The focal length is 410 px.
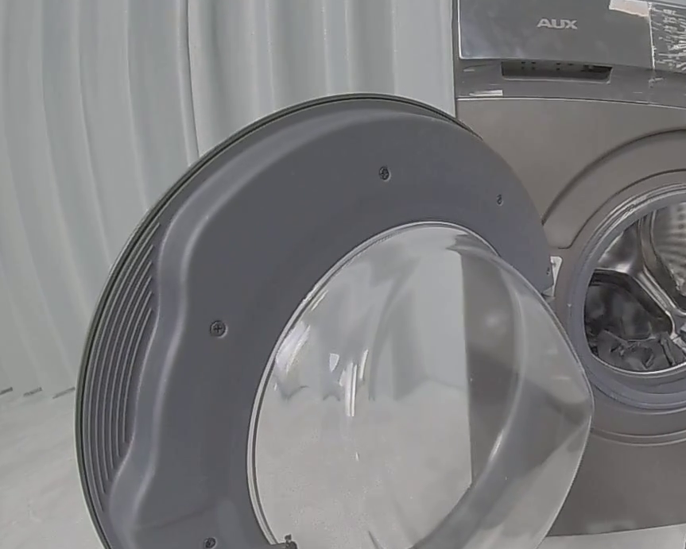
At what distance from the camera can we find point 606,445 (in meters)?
0.492

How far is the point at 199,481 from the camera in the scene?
20.0 centimetres

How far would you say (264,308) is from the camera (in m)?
0.216

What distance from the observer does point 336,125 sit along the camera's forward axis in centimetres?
22.8

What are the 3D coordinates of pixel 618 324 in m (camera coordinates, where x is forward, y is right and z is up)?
(0.769, 0.601, -0.099)

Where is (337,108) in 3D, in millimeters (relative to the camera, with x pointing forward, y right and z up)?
(240, -7, 95)

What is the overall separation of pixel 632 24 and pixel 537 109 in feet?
0.479

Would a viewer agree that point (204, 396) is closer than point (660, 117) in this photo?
Yes

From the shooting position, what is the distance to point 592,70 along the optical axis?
1.216 feet

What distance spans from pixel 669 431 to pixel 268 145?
25.49 inches

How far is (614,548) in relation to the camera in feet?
1.657

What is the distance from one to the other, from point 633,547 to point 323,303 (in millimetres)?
720

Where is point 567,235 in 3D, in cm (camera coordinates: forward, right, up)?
(43.9, 25.8, 5.3)

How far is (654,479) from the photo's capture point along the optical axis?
0.483m

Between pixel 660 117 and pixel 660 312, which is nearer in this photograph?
pixel 660 117

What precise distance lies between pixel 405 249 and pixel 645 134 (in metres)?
0.340

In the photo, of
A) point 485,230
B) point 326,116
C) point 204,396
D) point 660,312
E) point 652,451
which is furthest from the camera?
point 660,312

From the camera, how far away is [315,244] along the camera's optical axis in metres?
0.229

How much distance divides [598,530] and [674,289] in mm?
514

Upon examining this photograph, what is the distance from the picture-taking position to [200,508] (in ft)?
0.653

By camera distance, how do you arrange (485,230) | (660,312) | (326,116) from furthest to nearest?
(660,312) > (485,230) > (326,116)

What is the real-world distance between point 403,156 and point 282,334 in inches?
5.05
